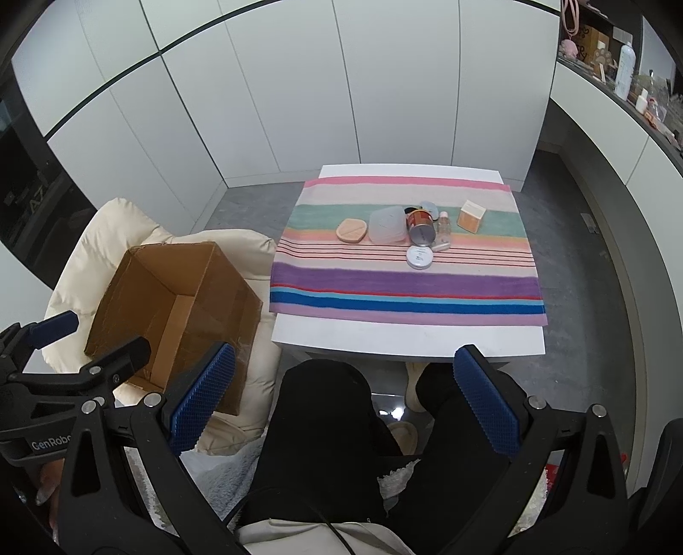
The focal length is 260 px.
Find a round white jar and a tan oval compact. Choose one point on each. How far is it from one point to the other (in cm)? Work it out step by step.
Round white jar: at (419, 257), depth ≈ 51.6 cm
Tan oval compact: at (351, 231), depth ≈ 57.7 cm
Gap across the image ≈ 14.9 cm
Depth gap = 57.7 − 51.6 = 6.1 cm
Straight-line distance = √(gap across the image² + depth gap²) = √(14.9² + 6.1²) = 16.1 cm
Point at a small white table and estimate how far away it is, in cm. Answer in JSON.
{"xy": [406, 337], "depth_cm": 44.9}
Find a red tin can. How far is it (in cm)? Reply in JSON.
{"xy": [421, 229], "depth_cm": 50.2}
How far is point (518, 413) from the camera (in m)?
0.061
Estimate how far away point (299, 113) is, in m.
1.058
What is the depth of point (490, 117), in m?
0.871
